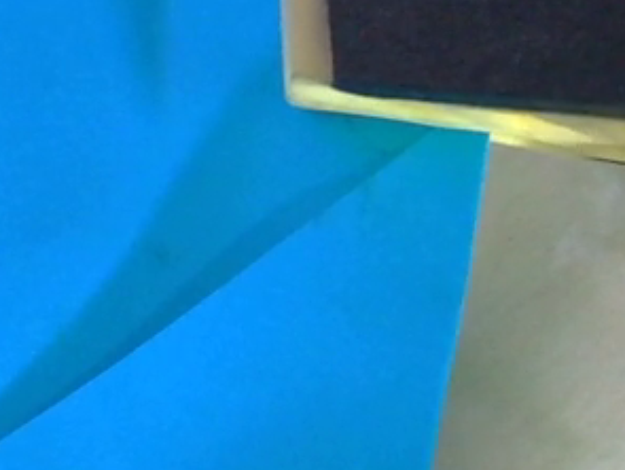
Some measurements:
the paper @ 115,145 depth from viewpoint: 126 mm
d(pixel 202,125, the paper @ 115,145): 14 mm
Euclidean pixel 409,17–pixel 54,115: 87 mm
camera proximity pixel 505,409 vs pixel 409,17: pixel 409,17
